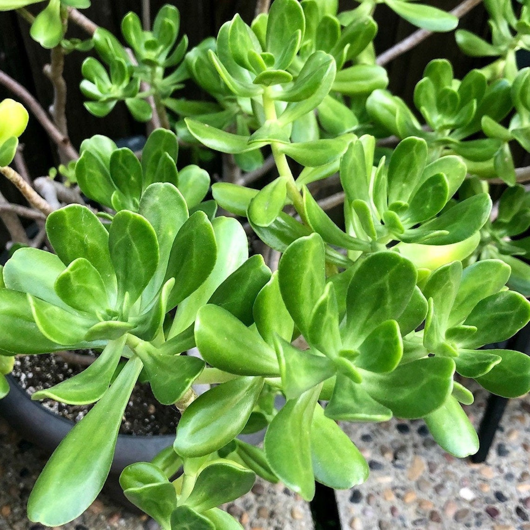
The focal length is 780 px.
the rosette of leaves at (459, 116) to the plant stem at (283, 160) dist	13 cm
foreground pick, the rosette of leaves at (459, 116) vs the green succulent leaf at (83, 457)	the green succulent leaf
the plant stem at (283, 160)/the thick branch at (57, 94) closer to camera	the plant stem
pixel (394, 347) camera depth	33 cm
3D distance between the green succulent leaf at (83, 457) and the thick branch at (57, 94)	30 cm
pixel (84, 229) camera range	36 cm
